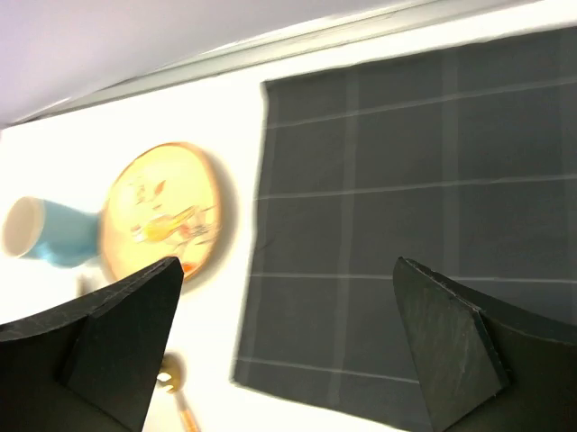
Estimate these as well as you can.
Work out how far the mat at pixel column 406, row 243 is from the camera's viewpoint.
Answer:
33.0 centimeters
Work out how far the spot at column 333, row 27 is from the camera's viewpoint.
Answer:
44.3 centimeters
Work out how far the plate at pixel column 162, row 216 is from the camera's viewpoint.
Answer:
46.0 centimeters
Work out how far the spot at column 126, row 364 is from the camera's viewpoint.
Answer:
10.0 centimeters
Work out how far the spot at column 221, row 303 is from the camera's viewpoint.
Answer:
40.4 centimeters
